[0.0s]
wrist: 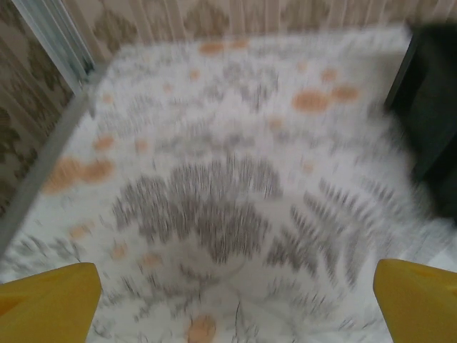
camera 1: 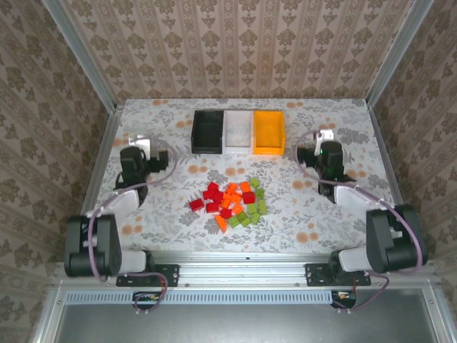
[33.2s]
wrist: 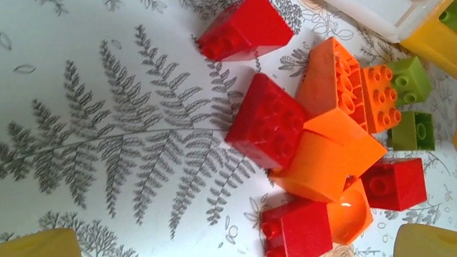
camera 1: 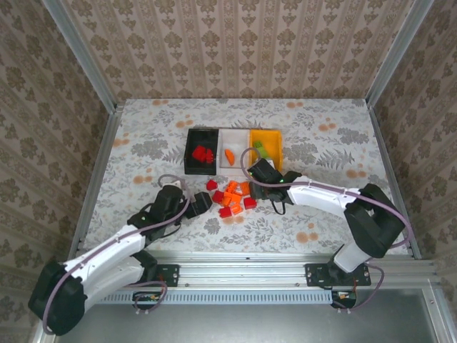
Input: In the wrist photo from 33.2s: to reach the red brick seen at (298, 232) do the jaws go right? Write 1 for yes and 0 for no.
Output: 1
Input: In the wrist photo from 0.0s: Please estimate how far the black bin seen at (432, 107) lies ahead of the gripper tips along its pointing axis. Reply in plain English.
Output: Approximately 15.2 cm.
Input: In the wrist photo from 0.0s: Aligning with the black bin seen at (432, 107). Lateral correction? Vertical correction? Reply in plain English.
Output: Shift it 15.9 cm right and 2.2 cm up.
